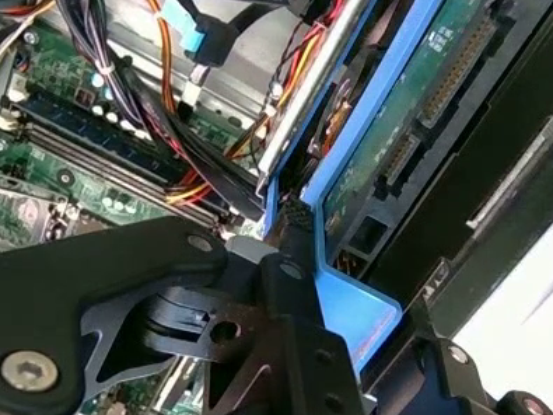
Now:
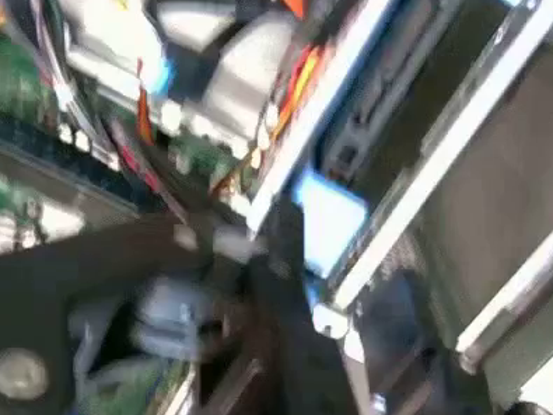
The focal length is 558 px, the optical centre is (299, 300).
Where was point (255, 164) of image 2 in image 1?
[262, 134]
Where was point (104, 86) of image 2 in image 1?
[133, 65]
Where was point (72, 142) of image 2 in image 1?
[102, 115]
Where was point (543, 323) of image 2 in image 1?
[495, 246]
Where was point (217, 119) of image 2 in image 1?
[229, 97]
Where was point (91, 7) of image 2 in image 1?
out of view
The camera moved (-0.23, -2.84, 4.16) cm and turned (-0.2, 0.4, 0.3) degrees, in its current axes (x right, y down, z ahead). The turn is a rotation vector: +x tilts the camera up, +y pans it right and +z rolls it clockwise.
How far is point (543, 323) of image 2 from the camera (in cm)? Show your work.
Match in image 1: (495, 246)
Lens distortion: small
Without the rotation = (495, 246) rotated by (0.2, -0.4, -0.3) degrees = (490, 243)
Disparity in y = 243 - 323 = -80 px
Pixels from centre = 243 - 300 = -57 px
Depth = (focal length * move down - pixels from centre * move ahead) / disparity = (558 * (-2.84) - (-57) * 4.16) / (-80) = (-1584.72 - (-237.12)) / (-80) = -1347.6 / (-80) = 16.8 cm
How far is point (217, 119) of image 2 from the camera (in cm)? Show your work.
Match in image 1: (229, 97)
Lens distortion: small
Without the rotation = (229, 97) rotated by (0.2, -0.4, -0.3) degrees = (224, 95)
Disparity in y = 95 - 119 = -24 px
Pixels from centre = 95 - 300 = -205 px
Depth = (focal length * move down - pixels from centre * move ahead) / disparity = (558 * (-2.84) - (-205) * 4.16) / (-24) = (-1584.72 - (-852.8)) / (-24) = -731.92 / (-24) = 30.5 cm
